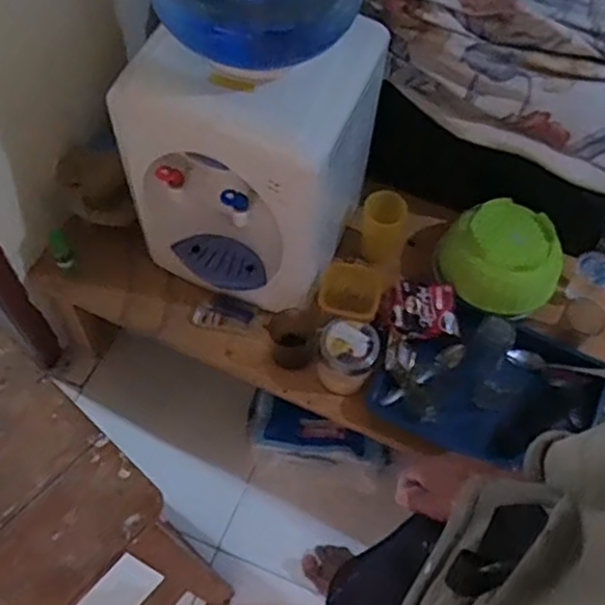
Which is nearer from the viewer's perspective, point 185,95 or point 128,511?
point 128,511

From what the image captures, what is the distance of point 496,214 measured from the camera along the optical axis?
1157 millimetres

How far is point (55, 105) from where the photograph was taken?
1.221 metres

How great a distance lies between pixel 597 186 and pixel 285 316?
1.845 feet

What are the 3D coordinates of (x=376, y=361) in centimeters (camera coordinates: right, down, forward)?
(11.8, 9.3, 110.1)

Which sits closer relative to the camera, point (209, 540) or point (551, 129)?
point (551, 129)

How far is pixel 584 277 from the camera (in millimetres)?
1152

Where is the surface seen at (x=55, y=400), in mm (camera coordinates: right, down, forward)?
(-252, 100, 721)

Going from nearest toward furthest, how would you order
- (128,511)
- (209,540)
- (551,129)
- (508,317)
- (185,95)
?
(128,511), (185,95), (551,129), (508,317), (209,540)

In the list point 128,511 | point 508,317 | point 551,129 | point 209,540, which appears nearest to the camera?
point 128,511

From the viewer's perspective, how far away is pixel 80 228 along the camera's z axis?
46.12 inches

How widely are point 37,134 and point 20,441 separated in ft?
2.331

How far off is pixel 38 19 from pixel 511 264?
0.861m

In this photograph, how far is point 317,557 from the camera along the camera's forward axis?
126.3cm

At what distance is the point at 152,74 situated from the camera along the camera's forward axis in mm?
894

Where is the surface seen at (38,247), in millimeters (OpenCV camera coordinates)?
(-451, -94, 1207)

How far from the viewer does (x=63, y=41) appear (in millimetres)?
1161

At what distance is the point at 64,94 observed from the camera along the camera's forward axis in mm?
1212

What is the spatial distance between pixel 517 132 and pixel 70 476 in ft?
2.649

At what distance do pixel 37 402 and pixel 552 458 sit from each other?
498 millimetres

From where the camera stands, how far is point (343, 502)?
1.398m

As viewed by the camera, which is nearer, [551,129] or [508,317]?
[551,129]

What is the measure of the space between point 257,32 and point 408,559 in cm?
59.5
